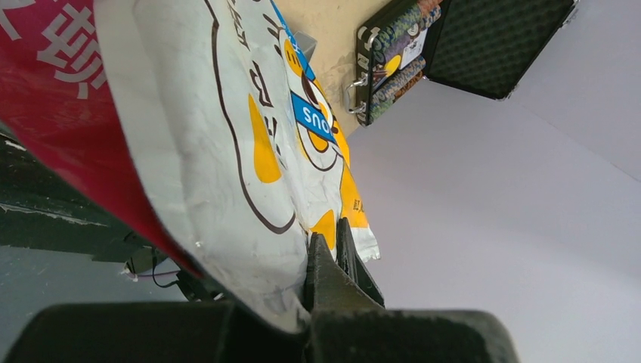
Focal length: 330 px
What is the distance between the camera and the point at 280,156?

13.8 cm

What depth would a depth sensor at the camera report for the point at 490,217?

75.4 cm

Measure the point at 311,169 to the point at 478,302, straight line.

68.6 cm

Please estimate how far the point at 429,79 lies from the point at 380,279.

51.9 cm

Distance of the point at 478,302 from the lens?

70.7 cm

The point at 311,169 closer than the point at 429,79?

yes

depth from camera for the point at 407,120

86.1 cm

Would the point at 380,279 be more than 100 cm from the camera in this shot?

no

